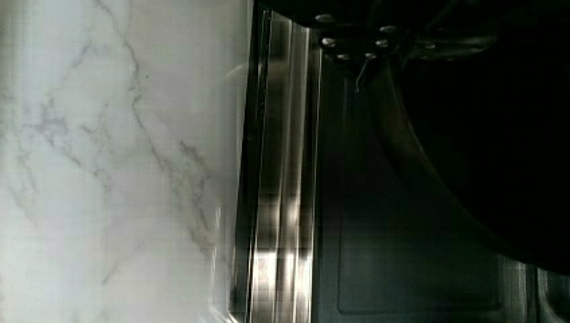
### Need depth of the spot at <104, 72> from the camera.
~220 mm

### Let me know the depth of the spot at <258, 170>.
~219 mm

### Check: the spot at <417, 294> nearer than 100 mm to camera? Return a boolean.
false

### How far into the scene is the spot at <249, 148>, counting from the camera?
~220 mm

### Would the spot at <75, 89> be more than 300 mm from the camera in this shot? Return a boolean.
false

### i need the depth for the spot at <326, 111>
~238 mm

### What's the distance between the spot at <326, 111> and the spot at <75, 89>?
~132 mm

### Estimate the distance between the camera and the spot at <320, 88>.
~236 mm

